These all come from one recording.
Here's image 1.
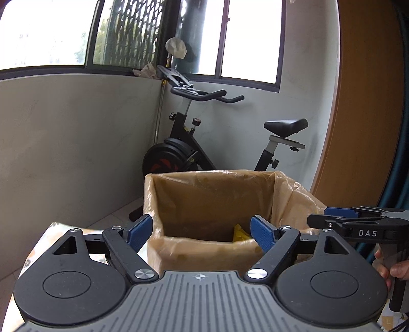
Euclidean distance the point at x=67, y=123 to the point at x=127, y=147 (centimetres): 53.7
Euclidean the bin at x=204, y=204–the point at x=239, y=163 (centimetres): 107.1
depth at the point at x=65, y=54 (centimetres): 80.5
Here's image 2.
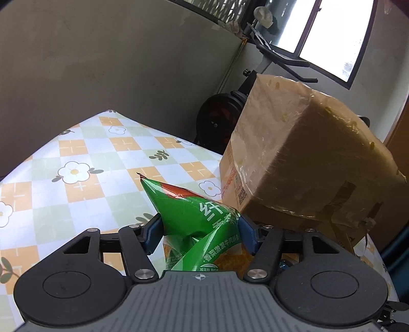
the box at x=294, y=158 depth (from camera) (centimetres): 18.6
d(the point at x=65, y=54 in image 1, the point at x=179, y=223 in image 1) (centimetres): 124.8
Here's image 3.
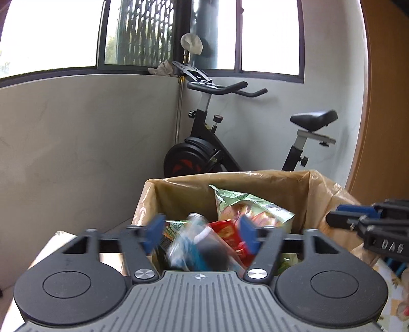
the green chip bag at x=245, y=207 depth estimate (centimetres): 25.1
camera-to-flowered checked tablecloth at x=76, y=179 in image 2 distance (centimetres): 25.6
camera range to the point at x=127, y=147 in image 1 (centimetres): 135.7
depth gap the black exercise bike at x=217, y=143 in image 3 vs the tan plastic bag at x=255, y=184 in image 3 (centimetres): 83.2
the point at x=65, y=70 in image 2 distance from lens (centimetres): 65.7
